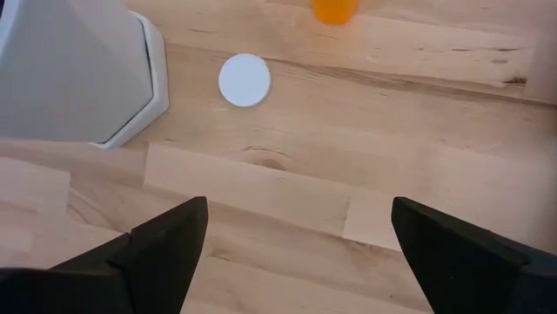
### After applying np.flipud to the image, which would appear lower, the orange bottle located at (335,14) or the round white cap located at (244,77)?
The orange bottle.

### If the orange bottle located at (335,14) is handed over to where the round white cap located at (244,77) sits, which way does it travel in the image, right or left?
Left.

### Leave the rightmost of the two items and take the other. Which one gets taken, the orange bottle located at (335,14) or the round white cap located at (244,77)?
The round white cap.

